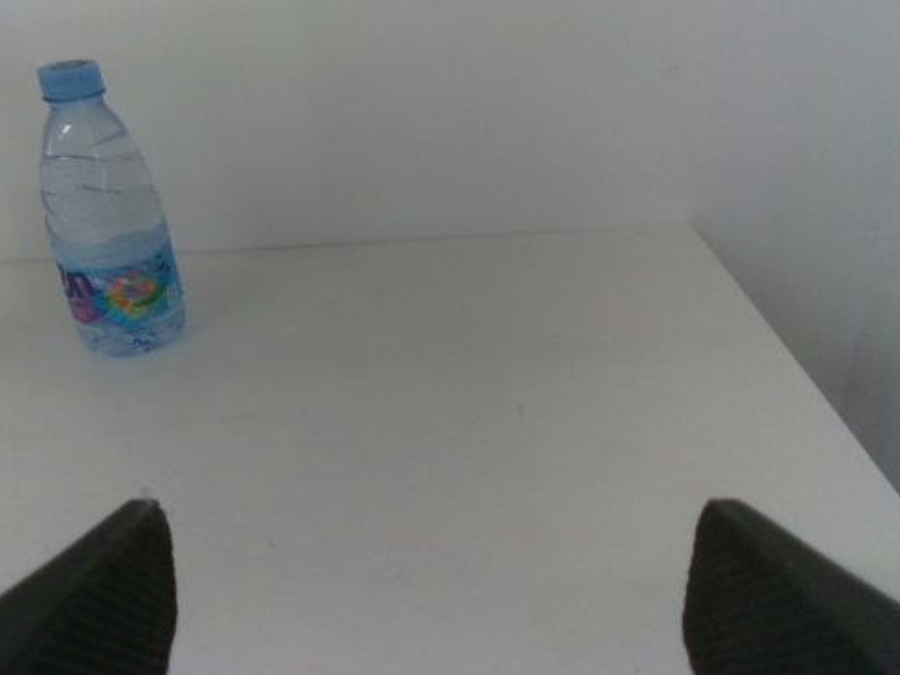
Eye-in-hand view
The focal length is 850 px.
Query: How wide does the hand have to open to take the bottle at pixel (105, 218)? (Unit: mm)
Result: 64 millimeters.
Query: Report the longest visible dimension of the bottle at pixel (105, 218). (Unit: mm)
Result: 169 millimeters.
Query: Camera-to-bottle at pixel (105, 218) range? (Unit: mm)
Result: 477 millimeters.
